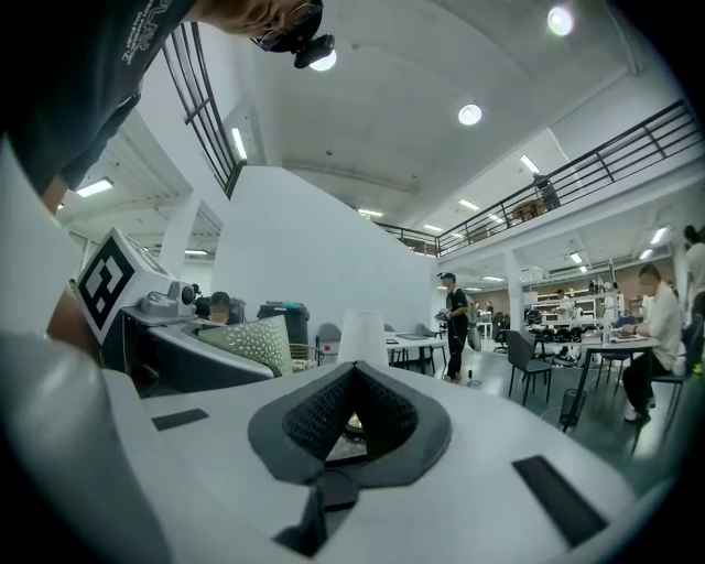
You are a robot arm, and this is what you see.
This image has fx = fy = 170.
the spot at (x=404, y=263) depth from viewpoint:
304.1 centimetres
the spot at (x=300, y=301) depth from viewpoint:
244.5 centimetres
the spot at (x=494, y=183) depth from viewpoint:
440.6 centimetres
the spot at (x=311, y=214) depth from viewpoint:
270.8 centimetres
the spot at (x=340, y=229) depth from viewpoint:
280.0 centimetres
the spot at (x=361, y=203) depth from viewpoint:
697.7 centimetres
